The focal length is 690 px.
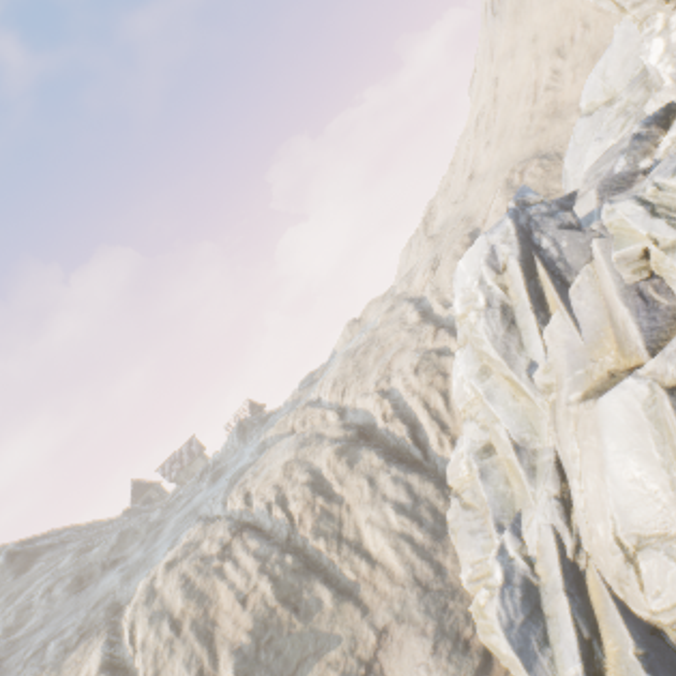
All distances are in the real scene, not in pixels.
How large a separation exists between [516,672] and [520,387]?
898cm

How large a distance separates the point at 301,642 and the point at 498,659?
950cm

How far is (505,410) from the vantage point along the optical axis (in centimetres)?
2798

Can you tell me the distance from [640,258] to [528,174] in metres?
24.4

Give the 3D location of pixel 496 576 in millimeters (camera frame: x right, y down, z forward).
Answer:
(5220, 7583, 25567)

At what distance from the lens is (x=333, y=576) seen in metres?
33.3

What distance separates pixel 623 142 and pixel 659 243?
5785 millimetres

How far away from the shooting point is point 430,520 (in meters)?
31.1

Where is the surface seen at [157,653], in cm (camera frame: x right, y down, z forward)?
(-876, 1447, 3596)

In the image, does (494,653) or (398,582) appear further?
(398,582)

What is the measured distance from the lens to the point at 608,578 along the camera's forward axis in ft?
71.7

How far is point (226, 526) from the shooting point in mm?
42408

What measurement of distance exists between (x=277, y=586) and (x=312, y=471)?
747 cm

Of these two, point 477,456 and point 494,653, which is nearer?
point 494,653

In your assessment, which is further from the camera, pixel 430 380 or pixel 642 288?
pixel 430 380

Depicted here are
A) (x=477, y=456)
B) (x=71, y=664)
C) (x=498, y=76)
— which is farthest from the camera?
(x=498, y=76)

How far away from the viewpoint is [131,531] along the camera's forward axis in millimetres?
66201

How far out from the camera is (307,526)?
120ft

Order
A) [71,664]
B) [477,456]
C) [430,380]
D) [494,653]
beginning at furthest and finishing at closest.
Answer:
[71,664], [430,380], [477,456], [494,653]

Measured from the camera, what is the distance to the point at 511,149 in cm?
5272

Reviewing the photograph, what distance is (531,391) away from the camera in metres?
26.4

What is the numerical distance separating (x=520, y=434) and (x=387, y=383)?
16.0 m

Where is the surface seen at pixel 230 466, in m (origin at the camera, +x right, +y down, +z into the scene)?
(-9.93, 10.88, 65.30)
